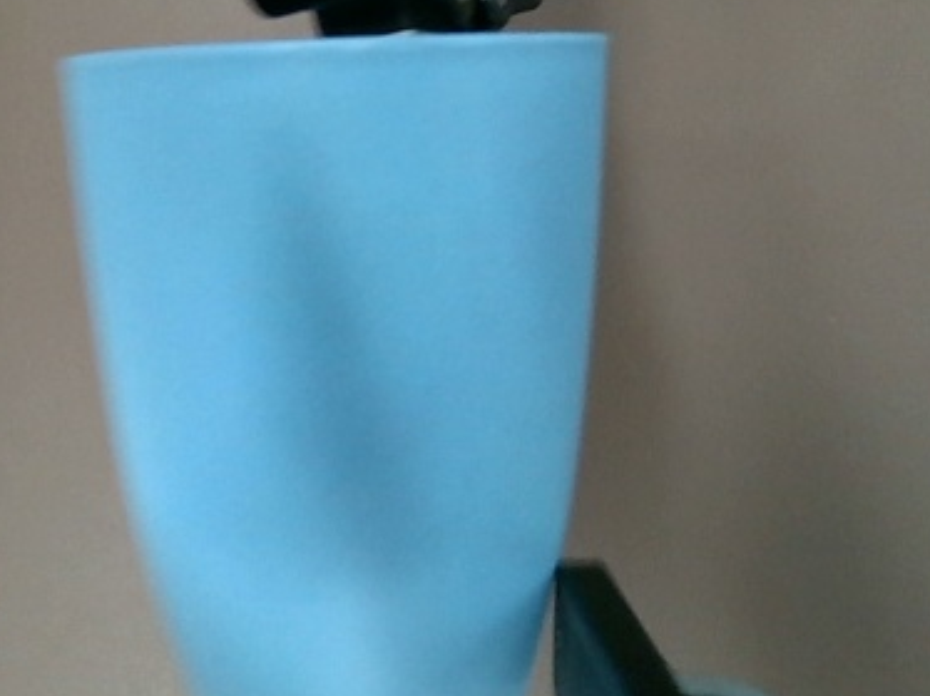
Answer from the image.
The lateral correction needed for the cup at (339,396) is to the right.
